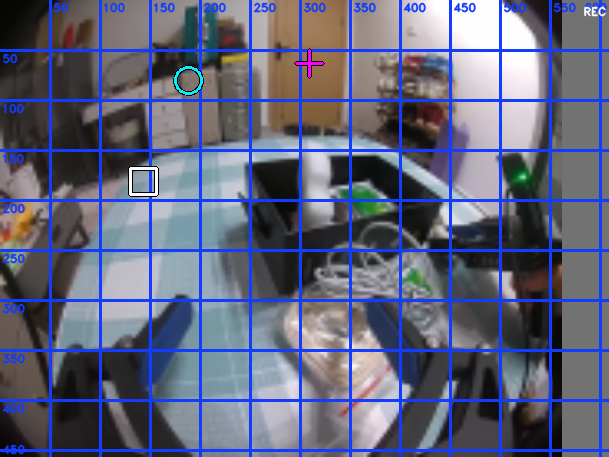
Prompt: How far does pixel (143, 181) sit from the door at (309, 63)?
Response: A straight line from the door at (309, 63) to pixel (143, 181) would be 2.40 m long.

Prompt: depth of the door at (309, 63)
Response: The range from the camera to the door at (309, 63) is 1.83 m.

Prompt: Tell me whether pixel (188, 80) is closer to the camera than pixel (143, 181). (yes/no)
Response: No

